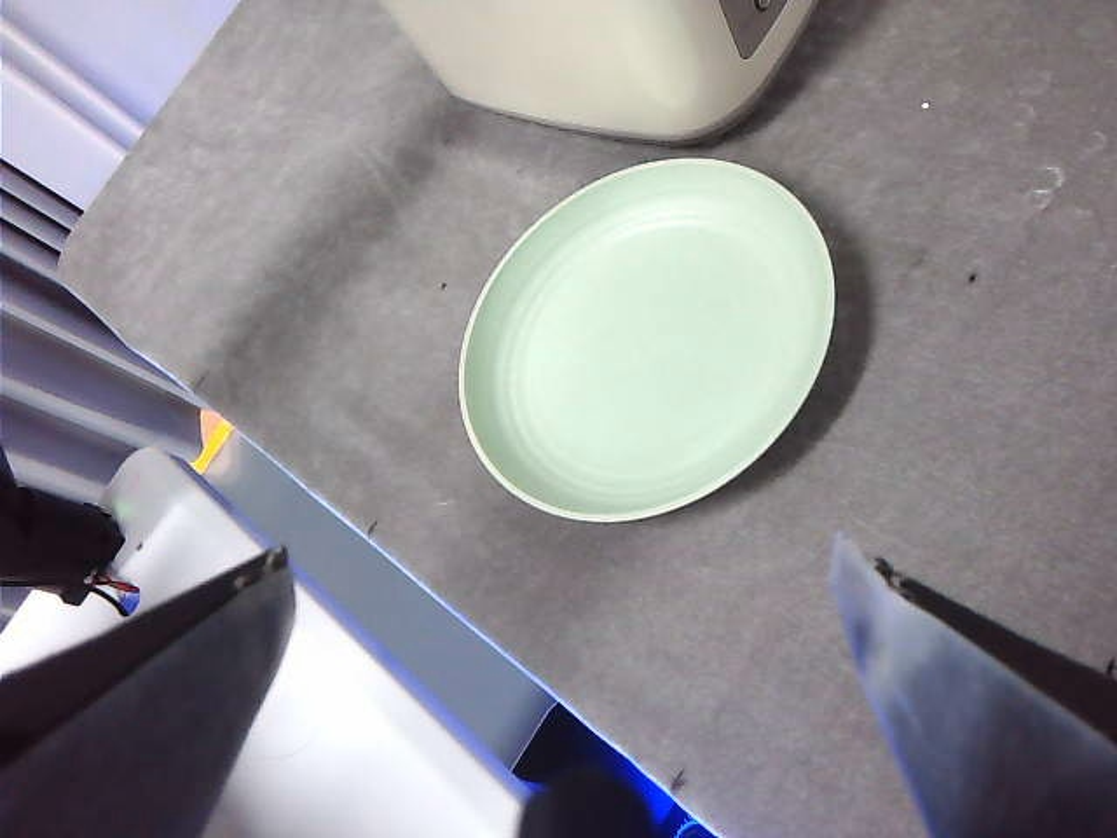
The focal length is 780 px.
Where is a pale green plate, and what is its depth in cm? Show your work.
Location: (650, 330)
Edges: (492, 472), (801, 207)
Apparent size = √((801 - 492)² + (472 - 207)²) = 407 px
Real size ≈ 19.1 cm
Distance from the camera = focal length × real size / apparent size = 780 × 19.1 / 407 = 36.6 cm
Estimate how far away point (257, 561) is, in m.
0.101
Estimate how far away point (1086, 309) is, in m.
0.307
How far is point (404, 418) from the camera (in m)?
0.460
